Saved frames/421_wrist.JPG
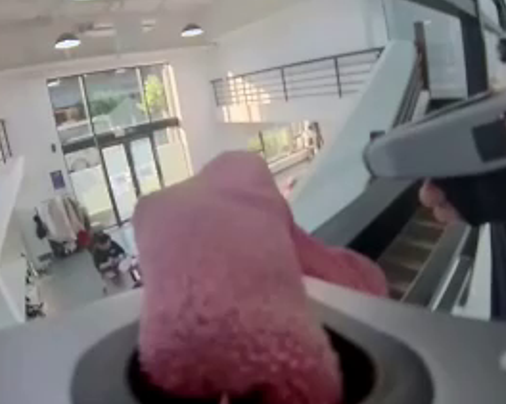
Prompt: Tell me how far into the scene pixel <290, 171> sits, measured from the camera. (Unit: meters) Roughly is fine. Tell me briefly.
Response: 7.6 meters, roughly.

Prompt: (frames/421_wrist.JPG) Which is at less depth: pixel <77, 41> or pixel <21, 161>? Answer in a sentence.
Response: That's pixel <77, 41>.

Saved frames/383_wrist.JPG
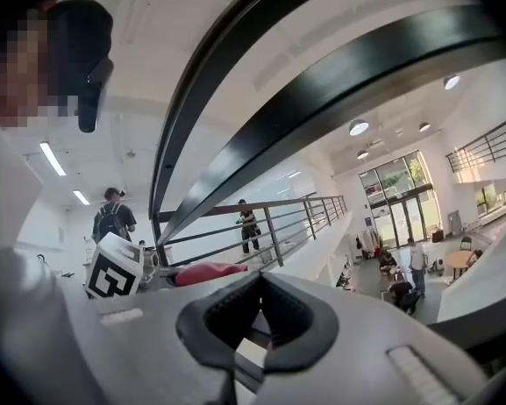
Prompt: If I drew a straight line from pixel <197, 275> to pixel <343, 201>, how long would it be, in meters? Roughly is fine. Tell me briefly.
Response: Around 7.1 meters, point to point.

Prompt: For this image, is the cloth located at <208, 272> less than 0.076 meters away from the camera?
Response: no

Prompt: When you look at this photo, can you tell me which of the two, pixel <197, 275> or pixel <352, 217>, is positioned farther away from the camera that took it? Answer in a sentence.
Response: That would be pixel <352, 217>.

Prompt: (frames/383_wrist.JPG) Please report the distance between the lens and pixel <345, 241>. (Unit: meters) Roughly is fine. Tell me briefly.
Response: Estimated at 5.6 meters.

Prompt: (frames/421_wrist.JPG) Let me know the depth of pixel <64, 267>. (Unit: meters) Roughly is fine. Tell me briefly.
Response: Around 5.8 meters.

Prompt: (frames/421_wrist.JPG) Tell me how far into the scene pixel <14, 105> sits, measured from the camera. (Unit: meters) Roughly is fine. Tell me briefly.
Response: About 4.9 meters.

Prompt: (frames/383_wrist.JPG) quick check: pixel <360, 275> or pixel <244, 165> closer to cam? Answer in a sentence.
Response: The closer one is pixel <244, 165>.

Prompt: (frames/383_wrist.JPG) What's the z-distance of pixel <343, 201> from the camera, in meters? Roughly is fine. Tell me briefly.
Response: Estimated at 5.7 meters.

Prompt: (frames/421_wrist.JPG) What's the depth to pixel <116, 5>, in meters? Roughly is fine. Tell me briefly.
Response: 4.7 meters, roughly.

